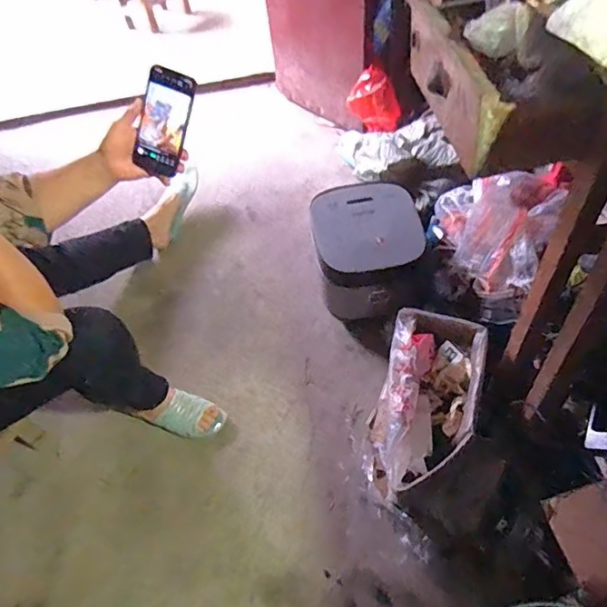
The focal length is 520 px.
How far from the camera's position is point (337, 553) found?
1.014m

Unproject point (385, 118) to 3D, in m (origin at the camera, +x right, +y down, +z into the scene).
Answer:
(0.250, -0.560, 1.592)

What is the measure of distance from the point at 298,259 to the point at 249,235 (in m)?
0.191

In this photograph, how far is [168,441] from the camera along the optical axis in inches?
46.87

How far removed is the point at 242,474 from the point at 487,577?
1.769 ft

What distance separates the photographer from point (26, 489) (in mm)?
1134

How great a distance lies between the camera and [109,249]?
1.491 meters

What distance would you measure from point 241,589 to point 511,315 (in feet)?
2.599

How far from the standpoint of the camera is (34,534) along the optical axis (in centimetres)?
109.4

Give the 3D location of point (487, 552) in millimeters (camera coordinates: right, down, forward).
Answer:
(336, 454, 902)

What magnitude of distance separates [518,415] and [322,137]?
4.013 ft

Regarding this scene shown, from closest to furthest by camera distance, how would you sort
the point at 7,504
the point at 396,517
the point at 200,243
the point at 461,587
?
the point at 461,587 < the point at 396,517 < the point at 7,504 < the point at 200,243

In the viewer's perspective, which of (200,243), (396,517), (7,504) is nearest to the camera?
(396,517)

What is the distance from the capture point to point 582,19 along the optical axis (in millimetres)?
554

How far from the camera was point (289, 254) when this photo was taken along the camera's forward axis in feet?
5.011

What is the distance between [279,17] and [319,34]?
0.522 ft

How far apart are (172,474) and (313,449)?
318mm

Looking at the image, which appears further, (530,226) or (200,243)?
(200,243)

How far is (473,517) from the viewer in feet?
3.109

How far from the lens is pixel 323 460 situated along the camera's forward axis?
1145mm

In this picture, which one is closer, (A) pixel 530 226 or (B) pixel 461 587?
(B) pixel 461 587

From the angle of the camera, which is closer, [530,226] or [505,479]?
[505,479]

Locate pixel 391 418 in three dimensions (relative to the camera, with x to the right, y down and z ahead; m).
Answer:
(0.174, 0.227, 1.000)
